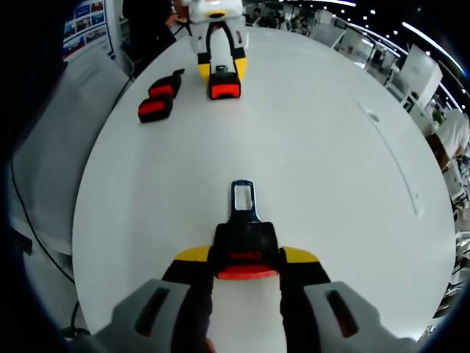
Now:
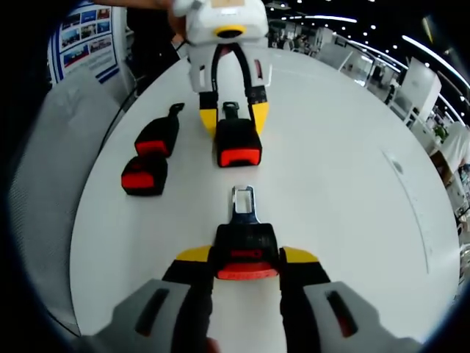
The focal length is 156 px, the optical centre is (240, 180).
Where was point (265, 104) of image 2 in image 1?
[244, 58]
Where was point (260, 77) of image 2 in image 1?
[240, 42]
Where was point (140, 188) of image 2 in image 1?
[152, 113]
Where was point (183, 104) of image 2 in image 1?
[183, 69]
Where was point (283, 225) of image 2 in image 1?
[255, 130]
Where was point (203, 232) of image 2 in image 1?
[195, 134]
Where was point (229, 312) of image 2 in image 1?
[210, 188]
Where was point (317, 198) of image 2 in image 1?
[285, 119]
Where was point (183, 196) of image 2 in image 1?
[183, 117]
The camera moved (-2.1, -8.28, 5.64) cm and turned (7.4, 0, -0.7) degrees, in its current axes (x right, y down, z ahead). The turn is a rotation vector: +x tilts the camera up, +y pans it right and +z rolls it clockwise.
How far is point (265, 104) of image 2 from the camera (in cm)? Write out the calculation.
Match in image 1: (244, 58)
Lens distortion: too large to triangulate
Depth ≈ 17.3 cm
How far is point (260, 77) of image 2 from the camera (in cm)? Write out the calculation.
Match in image 1: (240, 42)
Lens distortion: too large to triangulate
Depth ≈ 15.2 cm
